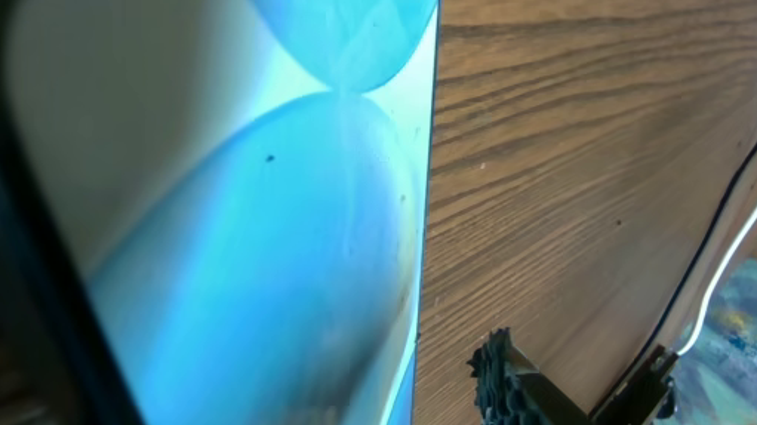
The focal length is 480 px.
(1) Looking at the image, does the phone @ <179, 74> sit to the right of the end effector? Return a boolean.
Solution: False
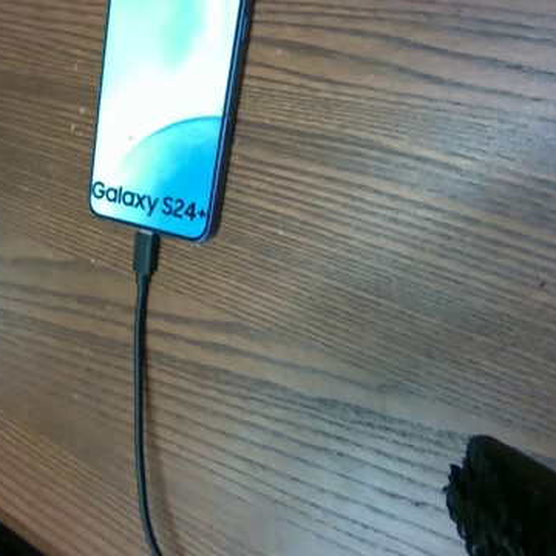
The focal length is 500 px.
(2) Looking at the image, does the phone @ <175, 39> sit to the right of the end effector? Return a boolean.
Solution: False
